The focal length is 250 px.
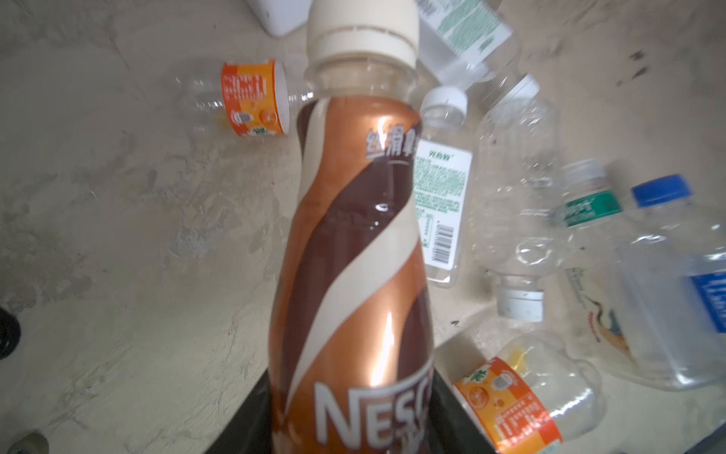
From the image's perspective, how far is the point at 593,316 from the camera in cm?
20.5

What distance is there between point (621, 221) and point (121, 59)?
19.01 inches

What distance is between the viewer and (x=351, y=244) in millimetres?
63

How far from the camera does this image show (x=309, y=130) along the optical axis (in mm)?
70

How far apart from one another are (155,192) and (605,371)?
44.1 cm

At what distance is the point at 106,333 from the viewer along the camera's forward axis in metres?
0.225

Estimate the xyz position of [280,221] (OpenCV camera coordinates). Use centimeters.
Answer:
(-6.5, 0.2, 24.1)

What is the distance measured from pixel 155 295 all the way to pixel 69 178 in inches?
5.46

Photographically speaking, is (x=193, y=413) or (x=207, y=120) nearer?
(x=193, y=413)

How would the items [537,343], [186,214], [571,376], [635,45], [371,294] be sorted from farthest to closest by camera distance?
[635,45], [186,214], [537,343], [571,376], [371,294]

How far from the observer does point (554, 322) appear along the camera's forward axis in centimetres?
23.2

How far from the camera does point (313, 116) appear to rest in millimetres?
69

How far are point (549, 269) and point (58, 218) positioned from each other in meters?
0.426

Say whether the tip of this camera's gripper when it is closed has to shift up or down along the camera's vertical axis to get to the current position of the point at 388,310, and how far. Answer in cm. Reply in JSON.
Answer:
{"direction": "up", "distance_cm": 3.0}

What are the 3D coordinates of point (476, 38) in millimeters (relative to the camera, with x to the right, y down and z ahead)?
(113, -150, 224)

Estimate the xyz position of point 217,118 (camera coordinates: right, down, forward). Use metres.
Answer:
(-0.131, -0.094, 0.254)

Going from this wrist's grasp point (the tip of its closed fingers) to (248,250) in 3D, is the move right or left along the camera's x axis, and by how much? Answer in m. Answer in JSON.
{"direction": "left", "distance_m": 0.092}

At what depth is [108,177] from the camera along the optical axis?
245mm

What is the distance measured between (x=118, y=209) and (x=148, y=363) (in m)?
0.135

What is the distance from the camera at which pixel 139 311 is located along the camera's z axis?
0.748 ft

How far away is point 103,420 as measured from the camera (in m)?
0.215

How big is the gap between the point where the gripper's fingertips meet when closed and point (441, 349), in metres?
0.167

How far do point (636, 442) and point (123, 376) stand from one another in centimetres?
44.5

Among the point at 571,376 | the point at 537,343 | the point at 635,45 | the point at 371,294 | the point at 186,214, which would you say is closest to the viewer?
the point at 371,294

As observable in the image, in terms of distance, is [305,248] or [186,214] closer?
[305,248]

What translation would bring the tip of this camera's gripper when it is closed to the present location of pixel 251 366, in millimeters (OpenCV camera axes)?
(-84, 70, 129)

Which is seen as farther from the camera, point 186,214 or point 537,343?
point 186,214
